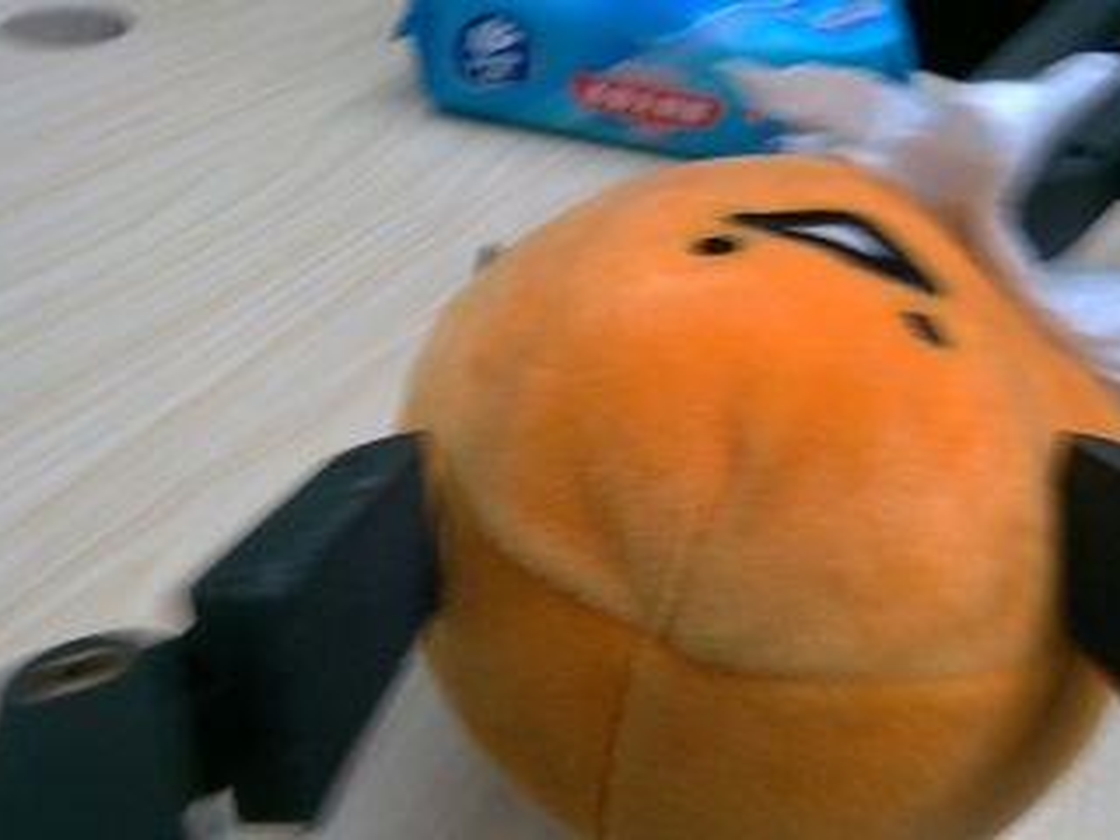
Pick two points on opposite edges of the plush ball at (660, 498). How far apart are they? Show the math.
Actual size ≈ 7.0 cm
Endpoints: (432, 498), (1055, 498)
Size in the image = 1055 - 432 = 623 px
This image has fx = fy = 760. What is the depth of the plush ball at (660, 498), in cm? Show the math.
Depth = focal length × actual size / size in the image = 760 × 7.0 / 623 = 8.5 cm
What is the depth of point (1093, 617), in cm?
8.1
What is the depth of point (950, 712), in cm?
7.6
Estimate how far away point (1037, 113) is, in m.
0.111
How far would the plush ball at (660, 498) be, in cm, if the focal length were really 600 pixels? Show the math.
Depth = focal length × actual size / size in the image = 600 × 7.0 / 623 = 6.7 cm
